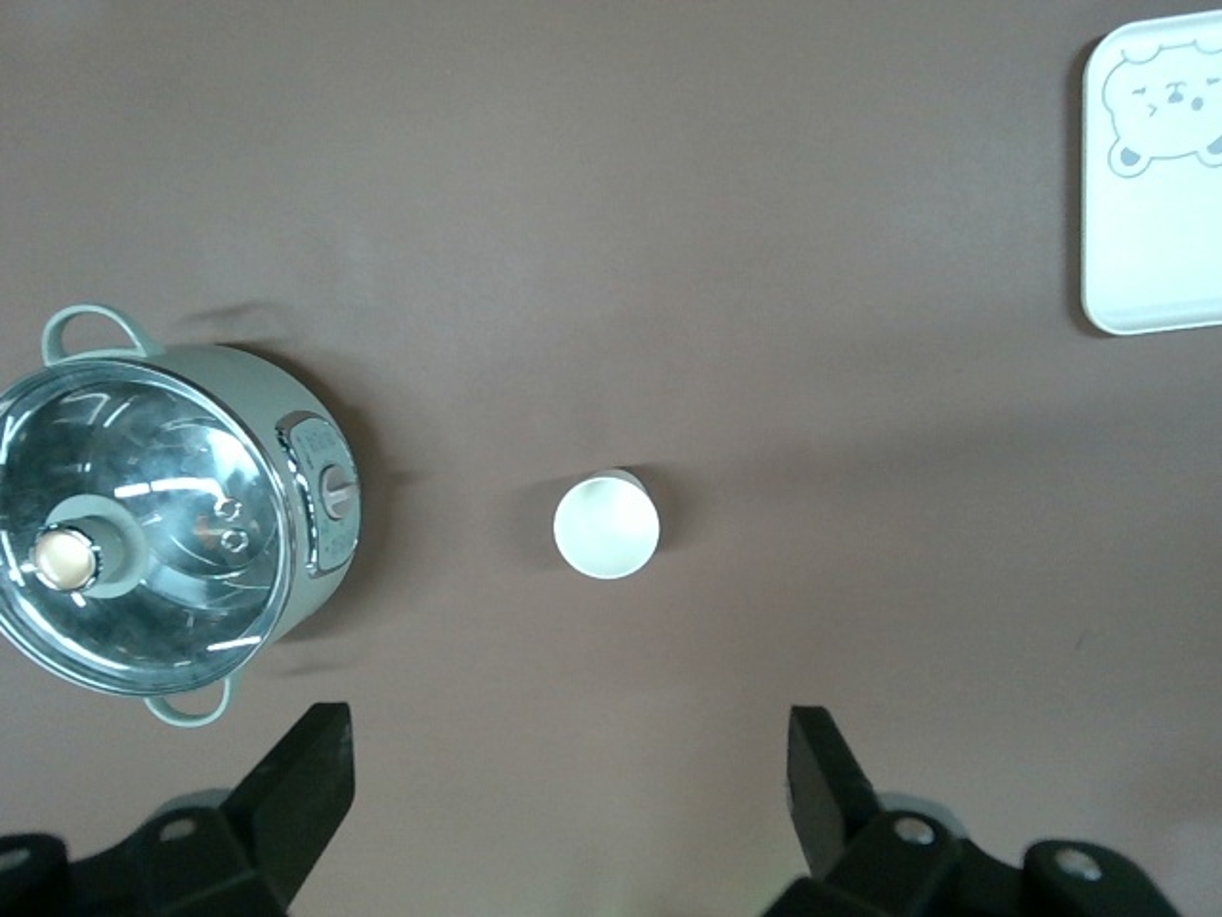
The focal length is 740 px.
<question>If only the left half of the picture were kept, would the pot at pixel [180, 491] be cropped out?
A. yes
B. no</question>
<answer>B.</answer>
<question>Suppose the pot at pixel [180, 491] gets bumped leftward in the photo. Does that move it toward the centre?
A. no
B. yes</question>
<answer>A.</answer>
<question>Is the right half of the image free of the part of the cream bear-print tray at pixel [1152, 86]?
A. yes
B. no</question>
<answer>B.</answer>
